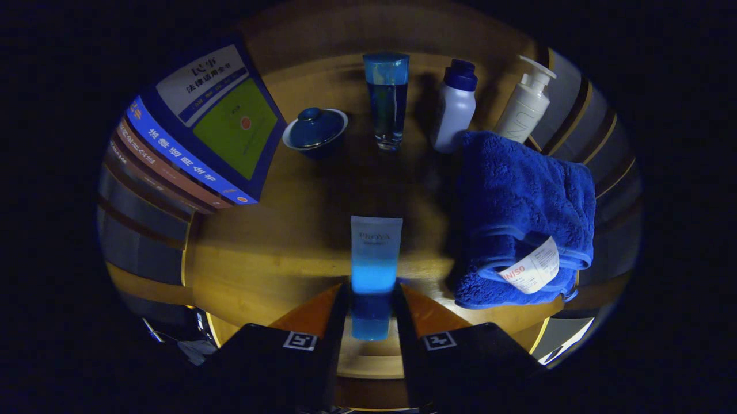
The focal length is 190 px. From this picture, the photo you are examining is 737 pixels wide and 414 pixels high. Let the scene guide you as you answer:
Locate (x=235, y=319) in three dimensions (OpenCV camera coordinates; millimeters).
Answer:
(-171, 150, 149)

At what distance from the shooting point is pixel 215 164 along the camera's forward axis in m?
0.132

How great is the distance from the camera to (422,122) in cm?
23.6

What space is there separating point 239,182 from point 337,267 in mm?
154

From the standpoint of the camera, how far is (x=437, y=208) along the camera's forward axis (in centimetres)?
18.6

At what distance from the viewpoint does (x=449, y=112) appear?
0.139m

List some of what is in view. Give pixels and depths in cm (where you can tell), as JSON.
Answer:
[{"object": "wooden countertop", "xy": [270, 252], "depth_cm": 18.2}, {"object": "folded blue towel", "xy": [520, 215], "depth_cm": 9.8}, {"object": "tall clear blue-capped bottle", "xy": [386, 100]}, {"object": "dark blue cap", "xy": [460, 77]}, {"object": "white pump bottle", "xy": [525, 103]}, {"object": "small blue lidded cup", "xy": [314, 131], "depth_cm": 17.9}]

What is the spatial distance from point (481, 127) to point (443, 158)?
108 millimetres

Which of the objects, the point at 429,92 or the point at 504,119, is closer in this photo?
the point at 504,119

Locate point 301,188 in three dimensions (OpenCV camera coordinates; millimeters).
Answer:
(-83, -36, 211)

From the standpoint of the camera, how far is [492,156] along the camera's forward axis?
115 millimetres

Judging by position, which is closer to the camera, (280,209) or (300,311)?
(300,311)

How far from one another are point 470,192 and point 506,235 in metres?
0.046

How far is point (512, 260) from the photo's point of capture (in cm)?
9.4

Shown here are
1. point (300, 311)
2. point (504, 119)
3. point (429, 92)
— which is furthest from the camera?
point (429, 92)

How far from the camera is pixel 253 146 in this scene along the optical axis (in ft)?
0.628

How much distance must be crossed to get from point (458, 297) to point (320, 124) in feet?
0.769

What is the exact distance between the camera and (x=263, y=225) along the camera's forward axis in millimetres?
196
